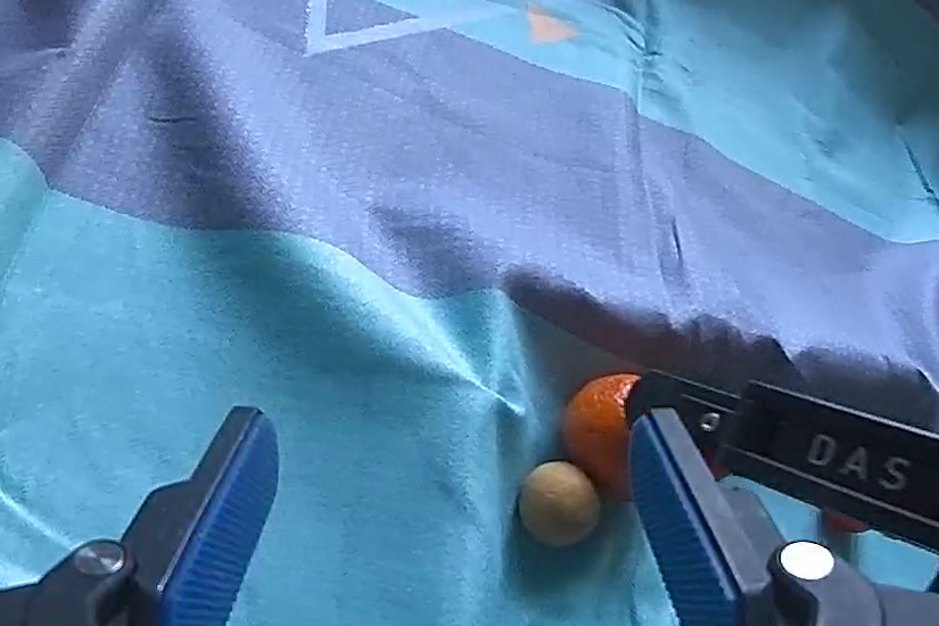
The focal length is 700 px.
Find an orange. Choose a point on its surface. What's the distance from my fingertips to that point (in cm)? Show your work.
Where the fingertips would meet: pixel (461, 429), depth ≈ 13.1 cm
Orange: pixel (595, 434), depth ≈ 20.7 cm
Forward = object depth - fingertip depth = 20.7 - 13.1 = 7.6 cm
Right of the fingertips ≈ 4.1 cm
Down from the fingertips ≈ 2.3 cm
Distance = sqrt(forward^2 + right^2 + down^2) = sqrt(7.6^2 + 4.1^2 + 2.3^2) = 8.9 cm
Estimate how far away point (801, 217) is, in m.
0.350
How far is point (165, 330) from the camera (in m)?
0.204
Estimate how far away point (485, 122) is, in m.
0.305
